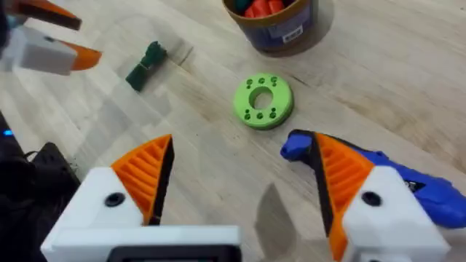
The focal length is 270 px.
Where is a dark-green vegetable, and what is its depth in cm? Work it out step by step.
Pixel: (146, 64)
Edge pixels: (132, 87), (161, 46)
Size in the image = sqrt((161 - 132)^2 + (87 - 46)^2) = 50 px
Actual size ≈ 9.6 cm
Distance = focal length * actual size / size in the image = 270 * 9.6 / 50 = 51.8 cm
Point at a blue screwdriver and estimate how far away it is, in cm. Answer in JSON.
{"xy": [442, 199], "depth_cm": 26.1}
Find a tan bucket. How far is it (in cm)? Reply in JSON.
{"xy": [280, 25], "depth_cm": 35.8}
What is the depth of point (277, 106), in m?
0.38
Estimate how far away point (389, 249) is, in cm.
9.5
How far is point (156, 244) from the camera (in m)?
0.10
